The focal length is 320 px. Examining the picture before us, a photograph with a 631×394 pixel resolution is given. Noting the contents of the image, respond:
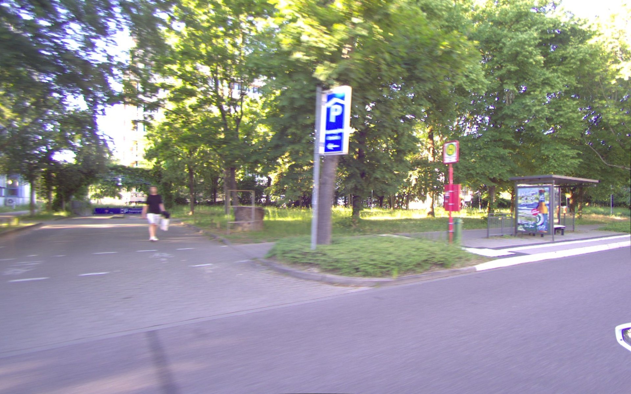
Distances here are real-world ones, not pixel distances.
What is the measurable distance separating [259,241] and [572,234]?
12.5 metres

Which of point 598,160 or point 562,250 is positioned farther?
point 598,160

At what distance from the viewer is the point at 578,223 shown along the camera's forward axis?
19.8 meters

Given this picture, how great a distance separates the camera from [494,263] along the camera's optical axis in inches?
322

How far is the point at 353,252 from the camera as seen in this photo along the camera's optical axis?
6.63 meters

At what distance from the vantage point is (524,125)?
1711 centimetres

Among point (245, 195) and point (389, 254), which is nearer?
point (389, 254)

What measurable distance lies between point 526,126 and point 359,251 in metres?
15.3

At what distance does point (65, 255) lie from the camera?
752 cm

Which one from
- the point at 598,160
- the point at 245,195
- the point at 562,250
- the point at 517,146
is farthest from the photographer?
the point at 245,195

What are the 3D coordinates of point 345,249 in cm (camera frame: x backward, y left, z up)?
(-688, -58, -103)

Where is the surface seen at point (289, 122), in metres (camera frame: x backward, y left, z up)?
(-11.58, 1.00, 2.64)

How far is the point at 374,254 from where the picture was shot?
22.1 ft

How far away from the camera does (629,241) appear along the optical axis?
42.1 ft

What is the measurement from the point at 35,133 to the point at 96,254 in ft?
59.0

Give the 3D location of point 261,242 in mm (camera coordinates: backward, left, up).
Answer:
(-9939, 1733, -1264)

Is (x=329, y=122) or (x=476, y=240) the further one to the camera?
(x=476, y=240)

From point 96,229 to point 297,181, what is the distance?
26.9ft

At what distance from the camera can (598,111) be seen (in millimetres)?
16857

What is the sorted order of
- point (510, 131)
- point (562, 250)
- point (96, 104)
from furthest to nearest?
point (510, 131) > point (96, 104) > point (562, 250)

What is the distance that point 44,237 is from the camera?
10645mm

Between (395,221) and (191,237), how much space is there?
1130cm

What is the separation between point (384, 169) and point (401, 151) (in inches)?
38.5
